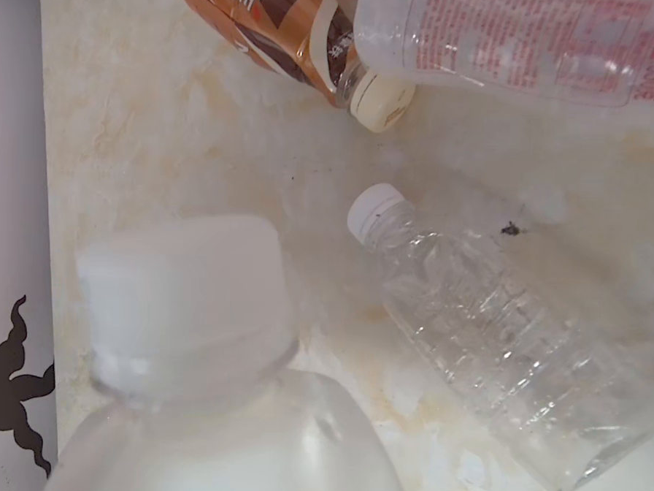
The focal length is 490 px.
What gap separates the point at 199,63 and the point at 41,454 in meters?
0.564

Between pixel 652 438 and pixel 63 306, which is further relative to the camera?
pixel 63 306

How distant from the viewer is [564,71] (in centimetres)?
20.2

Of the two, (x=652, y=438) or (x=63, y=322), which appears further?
(x=63, y=322)

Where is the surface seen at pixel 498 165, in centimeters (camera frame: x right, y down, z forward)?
(8.0, -3.5, 26.6)

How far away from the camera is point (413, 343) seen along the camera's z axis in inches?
11.43

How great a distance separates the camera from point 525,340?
258 millimetres

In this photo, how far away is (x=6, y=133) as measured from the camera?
0.585 m

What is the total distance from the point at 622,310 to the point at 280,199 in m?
0.202

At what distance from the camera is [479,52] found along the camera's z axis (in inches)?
8.57

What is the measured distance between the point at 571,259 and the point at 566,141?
4.9cm

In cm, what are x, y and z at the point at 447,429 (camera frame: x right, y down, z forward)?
(6.3, 9.5, 27.9)

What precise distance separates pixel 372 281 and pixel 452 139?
0.085m

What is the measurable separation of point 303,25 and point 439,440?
0.739 feet

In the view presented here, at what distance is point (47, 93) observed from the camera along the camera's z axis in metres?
0.555

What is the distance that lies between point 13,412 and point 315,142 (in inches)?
22.29

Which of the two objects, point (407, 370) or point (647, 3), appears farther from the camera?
point (407, 370)

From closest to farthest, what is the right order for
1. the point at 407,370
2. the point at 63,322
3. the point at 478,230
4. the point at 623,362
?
1. the point at 623,362
2. the point at 478,230
3. the point at 407,370
4. the point at 63,322

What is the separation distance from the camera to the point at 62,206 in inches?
21.33

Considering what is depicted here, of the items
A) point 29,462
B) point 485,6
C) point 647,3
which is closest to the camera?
point 647,3

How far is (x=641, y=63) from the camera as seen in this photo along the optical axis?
7.56 inches

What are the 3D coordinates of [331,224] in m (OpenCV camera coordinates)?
(-0.001, -0.011, 0.323)

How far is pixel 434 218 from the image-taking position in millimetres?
284
